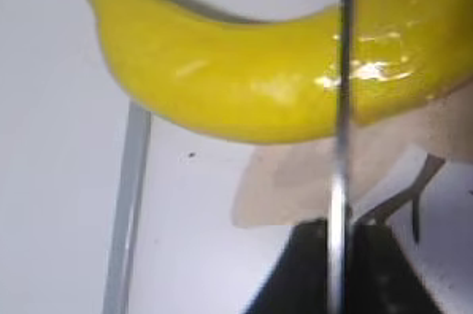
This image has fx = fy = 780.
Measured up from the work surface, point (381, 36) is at 3.5 cm.
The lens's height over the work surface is 22.9 cm.
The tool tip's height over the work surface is 10.9 cm.
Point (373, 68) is 3.5 cm above the work surface.
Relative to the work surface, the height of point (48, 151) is 0.0 cm.
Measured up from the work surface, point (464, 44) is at 3.3 cm.
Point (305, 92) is 3.4 cm above the work surface.
